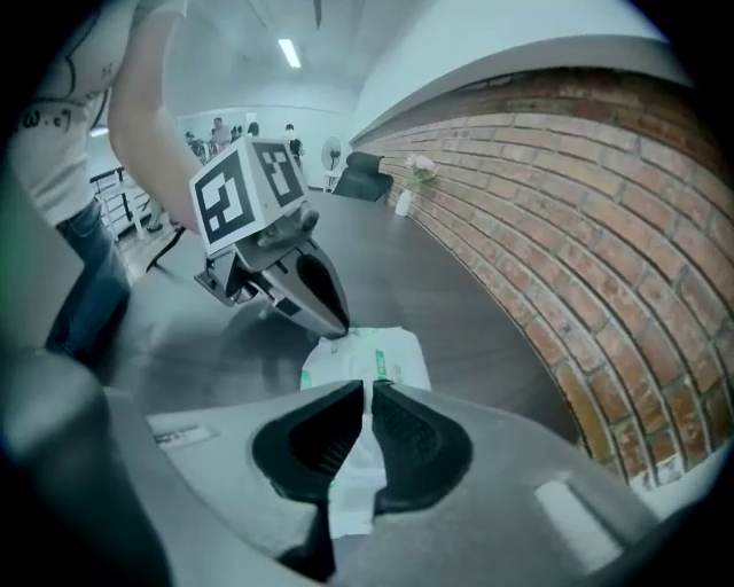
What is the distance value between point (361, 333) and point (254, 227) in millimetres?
144

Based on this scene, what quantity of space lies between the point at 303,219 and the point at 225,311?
17.6 centimetres

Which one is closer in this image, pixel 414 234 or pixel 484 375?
pixel 484 375

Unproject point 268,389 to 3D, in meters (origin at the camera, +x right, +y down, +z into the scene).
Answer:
(-0.105, 0.100, 0.150)

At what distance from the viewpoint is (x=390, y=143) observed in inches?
49.49

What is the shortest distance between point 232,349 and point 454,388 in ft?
0.94

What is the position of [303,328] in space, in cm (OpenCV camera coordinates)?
(-8.8, 4.7, 21.8)

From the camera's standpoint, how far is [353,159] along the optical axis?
45.92 inches

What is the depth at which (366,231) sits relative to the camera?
53.9 centimetres

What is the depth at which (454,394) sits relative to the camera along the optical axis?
0.19m

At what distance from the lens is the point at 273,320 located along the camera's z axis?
0.21 meters

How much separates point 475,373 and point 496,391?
0.149 feet

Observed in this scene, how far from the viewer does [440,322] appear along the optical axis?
0.29 m

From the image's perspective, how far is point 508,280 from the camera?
39.0cm

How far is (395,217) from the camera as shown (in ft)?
2.56

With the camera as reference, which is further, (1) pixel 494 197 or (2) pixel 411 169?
(2) pixel 411 169

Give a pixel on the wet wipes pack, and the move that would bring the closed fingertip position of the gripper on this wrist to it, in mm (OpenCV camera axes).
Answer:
(369, 354), offset (7, 7, 56)

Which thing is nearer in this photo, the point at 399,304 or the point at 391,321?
the point at 391,321
